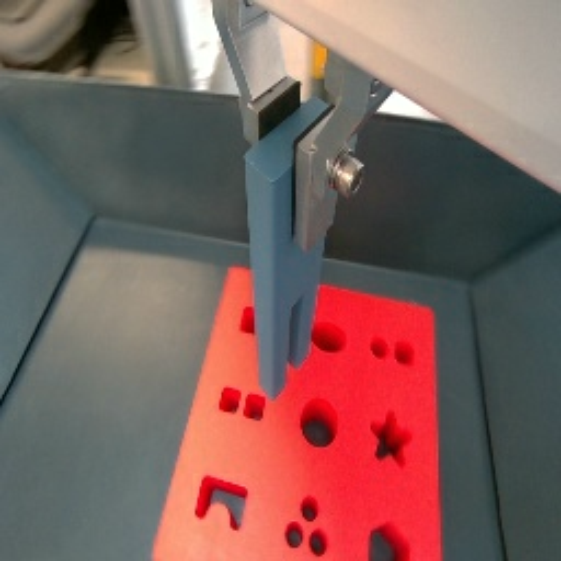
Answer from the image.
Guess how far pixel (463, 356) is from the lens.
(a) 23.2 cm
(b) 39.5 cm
b
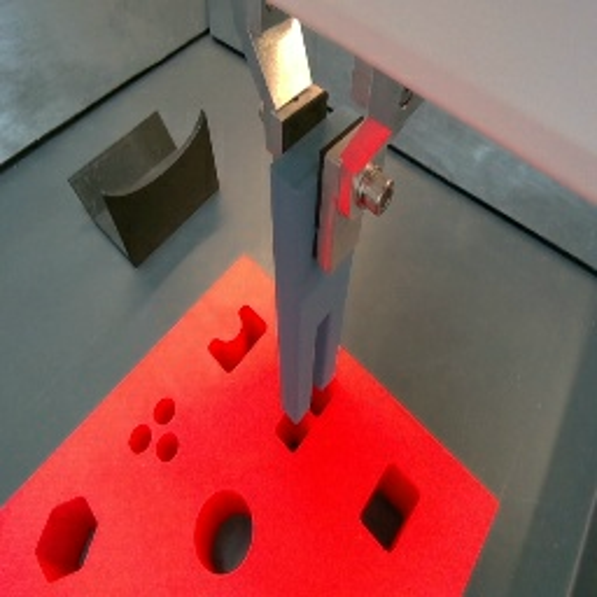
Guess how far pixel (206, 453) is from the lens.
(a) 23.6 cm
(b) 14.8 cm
a
